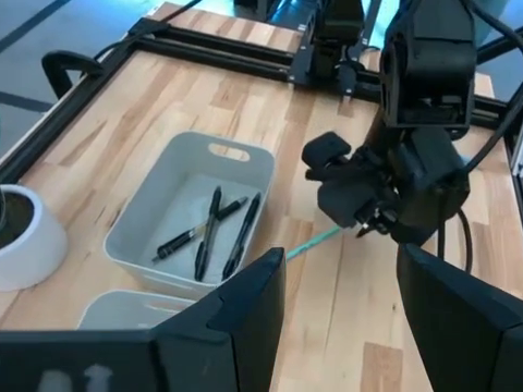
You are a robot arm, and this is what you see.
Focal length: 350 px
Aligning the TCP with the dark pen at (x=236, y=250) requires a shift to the left.
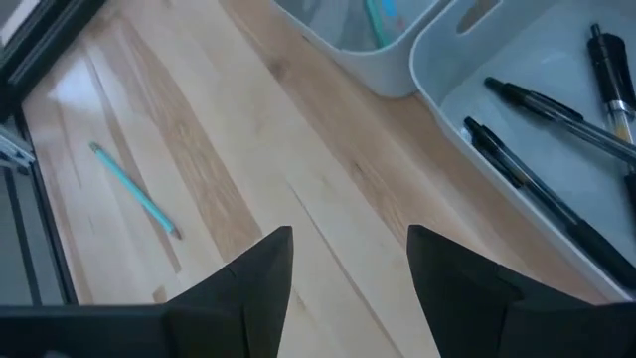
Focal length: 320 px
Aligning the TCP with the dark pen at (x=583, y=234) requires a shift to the right.
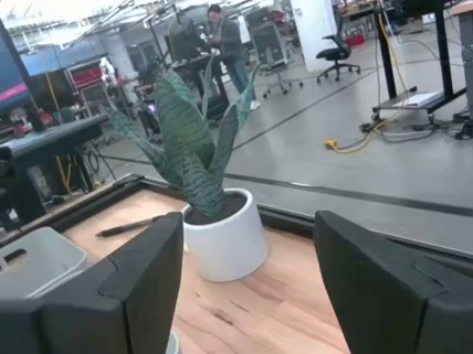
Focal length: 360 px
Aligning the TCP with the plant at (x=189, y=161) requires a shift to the left.
